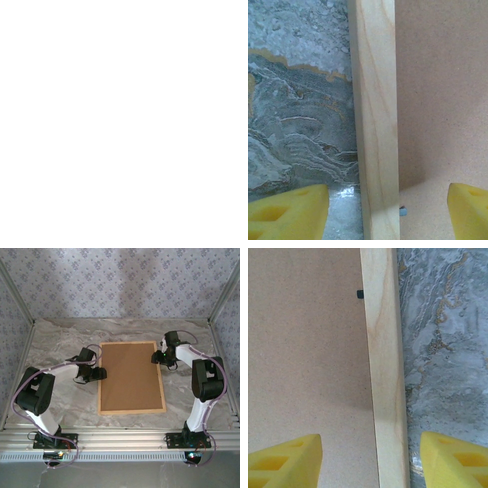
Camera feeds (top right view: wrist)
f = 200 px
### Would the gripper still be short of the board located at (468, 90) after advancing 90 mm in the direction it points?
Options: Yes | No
No

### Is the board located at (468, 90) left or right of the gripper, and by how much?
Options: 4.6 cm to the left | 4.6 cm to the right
4.6 cm to the right

